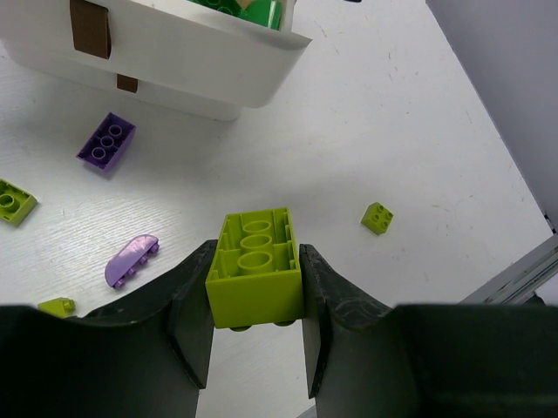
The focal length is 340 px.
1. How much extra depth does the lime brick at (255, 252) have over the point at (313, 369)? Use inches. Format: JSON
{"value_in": 1.4}
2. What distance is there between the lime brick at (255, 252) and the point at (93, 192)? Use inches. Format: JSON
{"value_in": 12.1}
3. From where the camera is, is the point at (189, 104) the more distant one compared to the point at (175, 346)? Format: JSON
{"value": true}
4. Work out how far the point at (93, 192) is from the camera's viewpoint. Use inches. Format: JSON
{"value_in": 14.6}
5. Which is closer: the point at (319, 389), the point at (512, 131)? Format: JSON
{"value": "point at (319, 389)"}
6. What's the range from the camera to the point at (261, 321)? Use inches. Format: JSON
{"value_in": 4.7}
